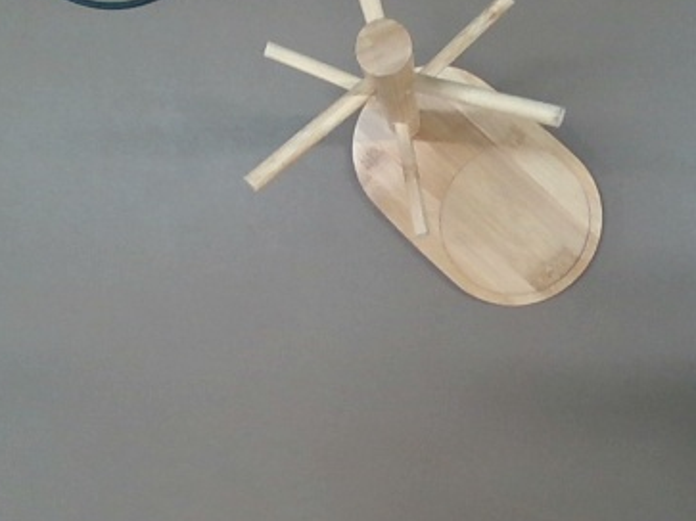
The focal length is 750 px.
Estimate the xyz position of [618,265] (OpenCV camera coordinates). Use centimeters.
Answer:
(21.9, 0.4, 59.8)

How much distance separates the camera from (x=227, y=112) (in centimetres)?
62.2

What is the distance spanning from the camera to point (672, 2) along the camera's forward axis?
0.582 meters

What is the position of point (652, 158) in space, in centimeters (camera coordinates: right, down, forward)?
(24.3, -8.1, 59.0)

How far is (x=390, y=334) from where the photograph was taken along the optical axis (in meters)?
0.620

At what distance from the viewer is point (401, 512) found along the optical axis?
628mm

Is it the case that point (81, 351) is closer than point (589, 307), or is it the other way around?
point (589, 307)

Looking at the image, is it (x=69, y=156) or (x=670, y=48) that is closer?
(x=670, y=48)

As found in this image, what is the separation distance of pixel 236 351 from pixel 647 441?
1.157ft

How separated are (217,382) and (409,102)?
0.324m

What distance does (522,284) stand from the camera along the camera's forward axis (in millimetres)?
597

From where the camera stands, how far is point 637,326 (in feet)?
1.967

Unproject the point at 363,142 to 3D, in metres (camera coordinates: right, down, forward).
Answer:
(0.013, -0.094, 0.602)

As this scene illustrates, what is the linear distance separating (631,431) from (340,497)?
0.252 m

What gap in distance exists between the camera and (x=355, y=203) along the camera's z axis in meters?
0.616

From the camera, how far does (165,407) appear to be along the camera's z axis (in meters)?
0.642

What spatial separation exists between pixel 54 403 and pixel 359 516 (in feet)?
0.936

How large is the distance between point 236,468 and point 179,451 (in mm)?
53

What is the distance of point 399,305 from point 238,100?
21.5 centimetres

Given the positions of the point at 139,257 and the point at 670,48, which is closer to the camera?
the point at 670,48

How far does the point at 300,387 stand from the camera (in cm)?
63.0
